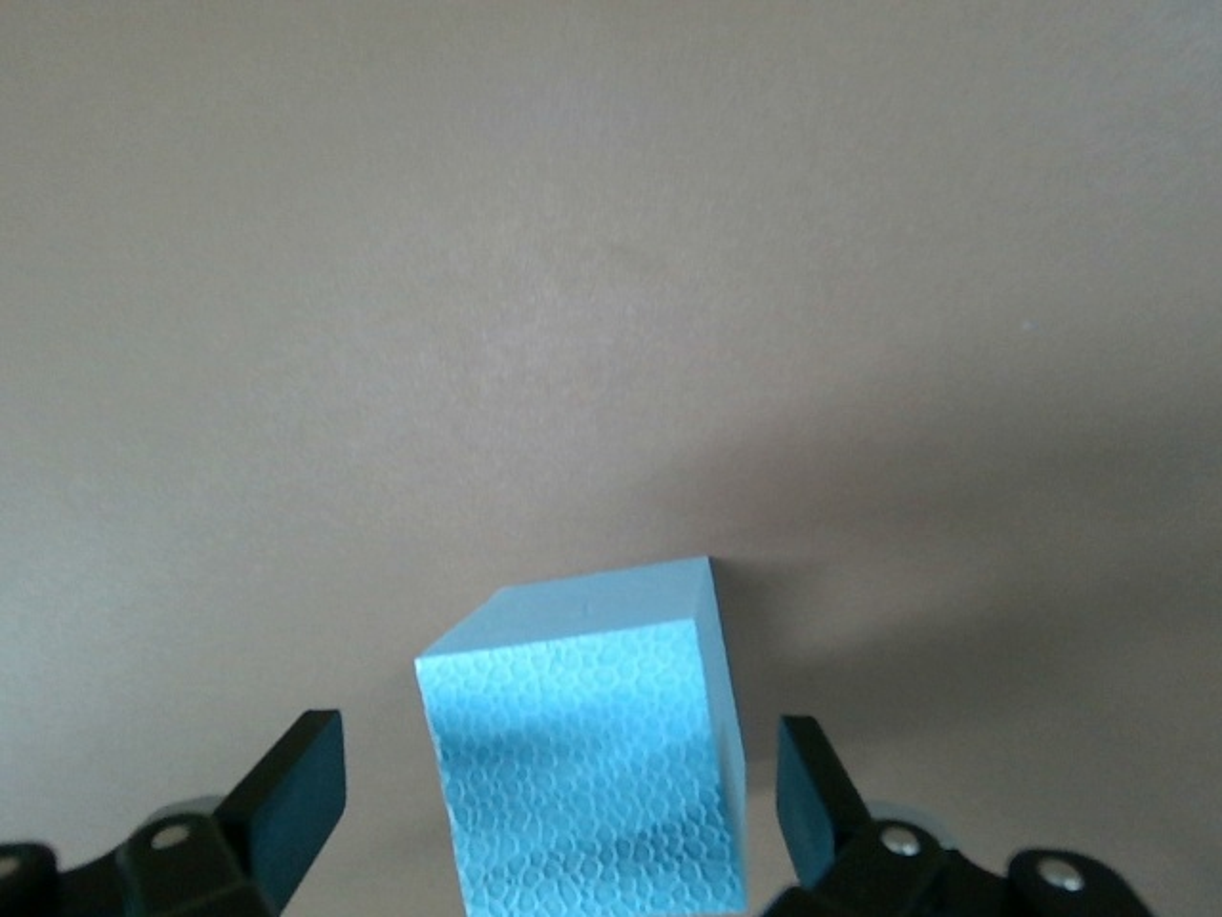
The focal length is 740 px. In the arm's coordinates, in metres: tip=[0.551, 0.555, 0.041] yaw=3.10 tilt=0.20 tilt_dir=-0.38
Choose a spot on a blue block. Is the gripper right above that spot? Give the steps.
Blue block: at (583, 721)
Spot straight below the gripper: (567, 730)
Gap right in the picture ≈ 0.009 m
Gap up in the picture ≈ 0.012 m
Picture right, in the arm's axes = (cos(yaw), sin(yaw)) = (cos(3.10), sin(3.10)) = (-0.999, 0.042)
Picture up, in the arm's axes = (-sin(yaw), cos(yaw)) = (-0.042, -0.999)
Move = gap right · picture right + gap up · picture up = 0.009 · (-0.999, 0.042) + 0.012 · (-0.042, -0.999) = (-0.009, -0.012) m
New position = tip + move = (0.551, 0.555) + (-0.009, -0.012) = (0.542, 0.543) m
Length of the move = √((-0.009)² + (-0.012)²) = 0.015 m
Lined up (within 0.02 m)? 0.015 < 0.02, so yes
